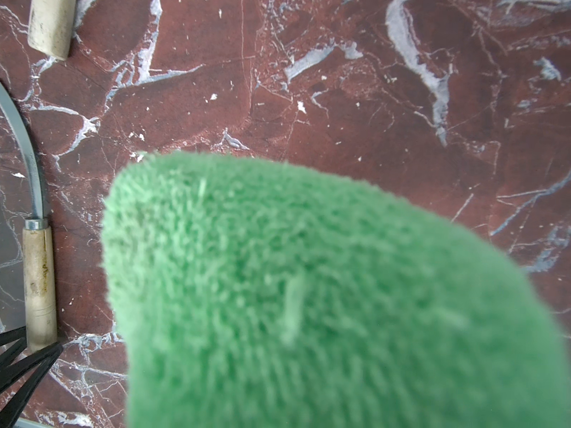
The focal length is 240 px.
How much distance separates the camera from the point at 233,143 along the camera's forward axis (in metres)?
0.181

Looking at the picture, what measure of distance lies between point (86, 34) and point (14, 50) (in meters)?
0.078

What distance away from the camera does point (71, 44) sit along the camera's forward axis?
0.178 meters

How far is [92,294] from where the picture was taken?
227mm

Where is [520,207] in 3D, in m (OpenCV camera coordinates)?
(0.147, -0.004, 0.171)

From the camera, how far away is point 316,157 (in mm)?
177

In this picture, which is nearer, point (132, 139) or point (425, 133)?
point (425, 133)

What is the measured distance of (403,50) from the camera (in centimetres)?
15.8

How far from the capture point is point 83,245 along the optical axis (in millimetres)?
216

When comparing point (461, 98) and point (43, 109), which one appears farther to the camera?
point (43, 109)

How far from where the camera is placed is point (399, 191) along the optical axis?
176 millimetres

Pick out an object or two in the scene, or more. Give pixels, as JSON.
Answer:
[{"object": "green rag", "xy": [310, 296]}]

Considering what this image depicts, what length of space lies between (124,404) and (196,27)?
35.7 centimetres

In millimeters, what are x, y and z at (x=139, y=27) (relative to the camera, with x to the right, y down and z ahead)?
(-112, -133, 170)

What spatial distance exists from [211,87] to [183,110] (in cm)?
2.8

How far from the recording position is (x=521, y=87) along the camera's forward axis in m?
0.157

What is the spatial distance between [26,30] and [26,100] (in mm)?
54
